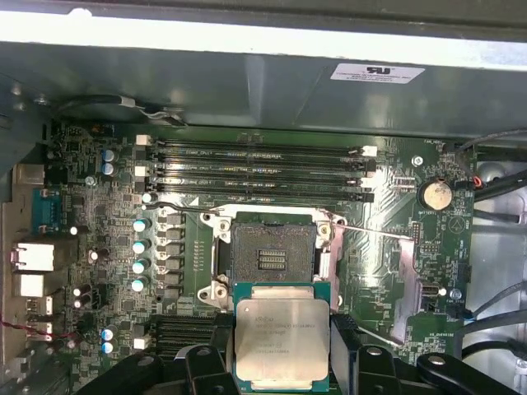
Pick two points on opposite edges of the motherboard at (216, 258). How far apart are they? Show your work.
Physical span ≈ 28.5 cm
Endpoints: (68, 256), (467, 263)
Span in pixels = √((467 - 68)² + (263 - 256)²) = 399 px
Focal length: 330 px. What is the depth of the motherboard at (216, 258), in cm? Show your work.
Distance = focal length · physical span / span in pixels = 330 · 28.5 / 399 = 23.6 cm
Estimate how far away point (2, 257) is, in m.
0.194
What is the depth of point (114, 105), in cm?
18.4
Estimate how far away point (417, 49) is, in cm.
8.1
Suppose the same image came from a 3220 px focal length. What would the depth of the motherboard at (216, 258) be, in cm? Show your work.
Distance = focal length · physical span / span in pixels = 3220 · 28.5 / 399 = 230.0 cm
